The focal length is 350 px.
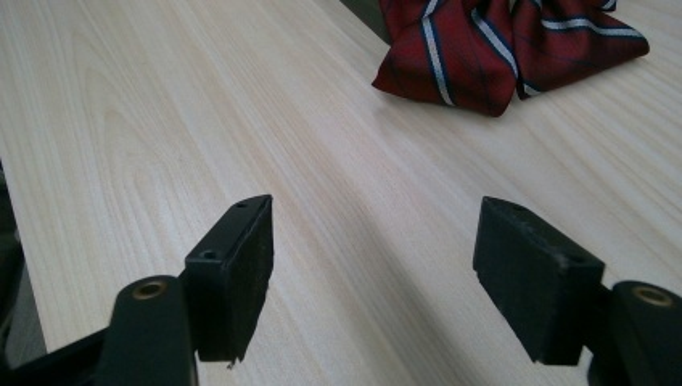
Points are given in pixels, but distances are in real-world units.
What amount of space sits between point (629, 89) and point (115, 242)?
10.85 inches

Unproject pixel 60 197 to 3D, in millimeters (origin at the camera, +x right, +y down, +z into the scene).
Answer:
(-157, 2, 195)

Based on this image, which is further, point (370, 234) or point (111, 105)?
point (111, 105)

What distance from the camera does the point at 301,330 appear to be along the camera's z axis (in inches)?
6.00

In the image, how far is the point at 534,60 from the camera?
16.9cm

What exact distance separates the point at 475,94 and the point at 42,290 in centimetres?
23.6

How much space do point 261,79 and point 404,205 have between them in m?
0.113

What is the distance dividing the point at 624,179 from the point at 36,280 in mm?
292

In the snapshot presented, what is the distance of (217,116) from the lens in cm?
20.0

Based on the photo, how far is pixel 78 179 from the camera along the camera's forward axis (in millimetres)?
198

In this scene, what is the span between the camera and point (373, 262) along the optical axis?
0.159m

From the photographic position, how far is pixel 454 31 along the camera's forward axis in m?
0.160

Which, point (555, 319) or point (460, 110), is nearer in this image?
point (555, 319)

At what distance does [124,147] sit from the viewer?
20.1 cm

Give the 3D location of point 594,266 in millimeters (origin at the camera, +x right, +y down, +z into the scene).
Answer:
(48, 14, 65)

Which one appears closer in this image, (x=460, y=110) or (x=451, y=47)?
(x=451, y=47)

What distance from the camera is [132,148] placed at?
7.88 inches

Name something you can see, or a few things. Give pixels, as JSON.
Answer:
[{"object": "striped red tie", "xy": [484, 49]}]
